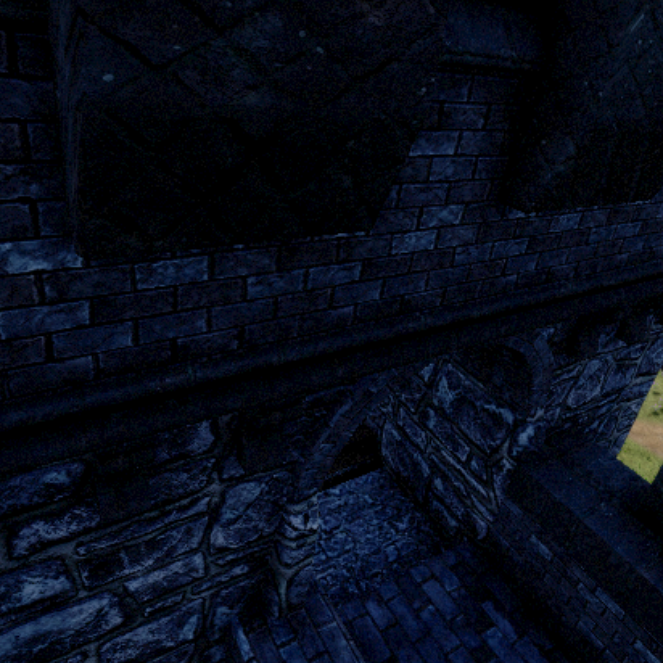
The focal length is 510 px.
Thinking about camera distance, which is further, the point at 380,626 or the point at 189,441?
the point at 380,626

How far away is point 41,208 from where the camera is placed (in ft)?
6.46

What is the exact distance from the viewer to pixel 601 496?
6.23m

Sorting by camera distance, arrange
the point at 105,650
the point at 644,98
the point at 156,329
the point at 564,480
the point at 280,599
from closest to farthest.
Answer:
the point at 156,329, the point at 644,98, the point at 105,650, the point at 280,599, the point at 564,480

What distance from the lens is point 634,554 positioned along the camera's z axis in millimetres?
5618

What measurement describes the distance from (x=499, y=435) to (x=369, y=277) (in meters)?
4.28

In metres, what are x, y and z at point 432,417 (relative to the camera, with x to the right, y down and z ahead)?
(1.45, 1.21, 7.69)

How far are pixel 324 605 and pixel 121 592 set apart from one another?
82.8 inches

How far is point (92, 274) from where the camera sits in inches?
87.4

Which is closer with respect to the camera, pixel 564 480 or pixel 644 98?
pixel 644 98

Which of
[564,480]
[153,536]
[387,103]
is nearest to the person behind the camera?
[387,103]

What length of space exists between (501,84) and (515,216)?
97 centimetres

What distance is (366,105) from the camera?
1.89m

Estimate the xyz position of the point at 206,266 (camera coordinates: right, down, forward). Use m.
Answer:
(-0.61, -0.33, 2.49)

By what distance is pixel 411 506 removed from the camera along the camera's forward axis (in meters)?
8.52

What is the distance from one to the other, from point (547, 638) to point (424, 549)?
1844mm

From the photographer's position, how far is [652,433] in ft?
108

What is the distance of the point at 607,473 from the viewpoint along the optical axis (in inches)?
258

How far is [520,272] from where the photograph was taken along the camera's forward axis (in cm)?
391

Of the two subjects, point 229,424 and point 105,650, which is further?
point 105,650

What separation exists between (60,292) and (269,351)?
3.79ft

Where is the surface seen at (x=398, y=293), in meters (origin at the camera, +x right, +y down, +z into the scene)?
(0.43, -0.26, 3.32)

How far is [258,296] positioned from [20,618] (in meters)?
2.97
